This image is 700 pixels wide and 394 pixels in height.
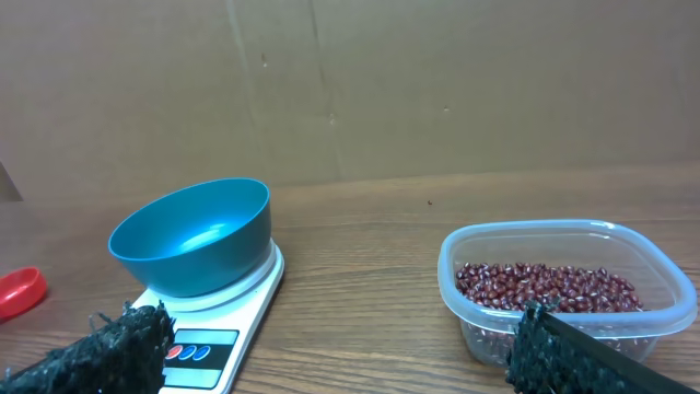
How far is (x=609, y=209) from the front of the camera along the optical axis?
1.438ft

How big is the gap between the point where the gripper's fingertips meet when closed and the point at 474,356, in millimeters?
238

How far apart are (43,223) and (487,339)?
2.759 feet

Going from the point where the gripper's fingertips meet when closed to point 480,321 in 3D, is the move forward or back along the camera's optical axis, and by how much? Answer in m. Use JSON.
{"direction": "forward", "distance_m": 0.140}

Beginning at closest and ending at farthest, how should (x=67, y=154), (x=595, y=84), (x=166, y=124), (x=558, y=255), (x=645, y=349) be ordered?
(x=645, y=349) → (x=558, y=255) → (x=595, y=84) → (x=166, y=124) → (x=67, y=154)

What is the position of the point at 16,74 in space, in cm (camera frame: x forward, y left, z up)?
(69.9, 65.5, 23.8)

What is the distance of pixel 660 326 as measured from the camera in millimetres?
209

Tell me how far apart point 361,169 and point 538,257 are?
366 mm

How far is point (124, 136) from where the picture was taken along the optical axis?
2.329 feet

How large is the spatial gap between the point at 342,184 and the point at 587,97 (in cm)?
40.0

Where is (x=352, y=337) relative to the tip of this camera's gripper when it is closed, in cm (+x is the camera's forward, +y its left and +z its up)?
(23.0, -0.5, -9.5)

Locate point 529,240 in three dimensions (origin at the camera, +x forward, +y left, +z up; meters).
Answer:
(0.315, -0.163, -0.040)

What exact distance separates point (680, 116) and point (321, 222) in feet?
1.757

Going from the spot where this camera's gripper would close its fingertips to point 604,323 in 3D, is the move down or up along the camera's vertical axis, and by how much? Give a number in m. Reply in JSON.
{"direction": "down", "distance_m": 0.043}

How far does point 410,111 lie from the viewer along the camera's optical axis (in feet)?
1.894

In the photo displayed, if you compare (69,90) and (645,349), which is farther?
(69,90)

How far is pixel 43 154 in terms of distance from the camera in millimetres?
773

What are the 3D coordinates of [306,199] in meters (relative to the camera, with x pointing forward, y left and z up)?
(0.606, 0.069, -0.008)

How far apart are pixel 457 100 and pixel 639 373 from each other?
1.768ft

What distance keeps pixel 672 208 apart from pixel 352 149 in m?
0.441

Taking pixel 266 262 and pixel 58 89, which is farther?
pixel 58 89

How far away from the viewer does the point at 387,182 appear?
0.619 m

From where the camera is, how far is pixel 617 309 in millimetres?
256

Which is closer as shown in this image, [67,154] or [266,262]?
[266,262]

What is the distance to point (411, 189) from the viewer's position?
1.895 feet

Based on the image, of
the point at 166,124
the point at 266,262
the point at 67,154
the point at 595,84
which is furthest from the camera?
the point at 67,154

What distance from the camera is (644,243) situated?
266mm
